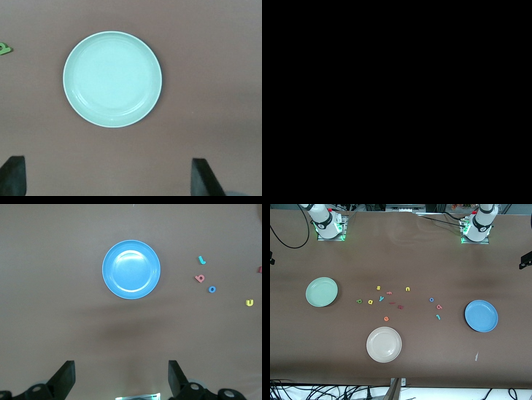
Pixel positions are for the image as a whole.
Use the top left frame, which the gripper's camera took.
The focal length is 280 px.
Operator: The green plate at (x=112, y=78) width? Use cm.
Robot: 20.0 cm
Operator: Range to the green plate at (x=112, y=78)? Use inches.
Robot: 23.1 in
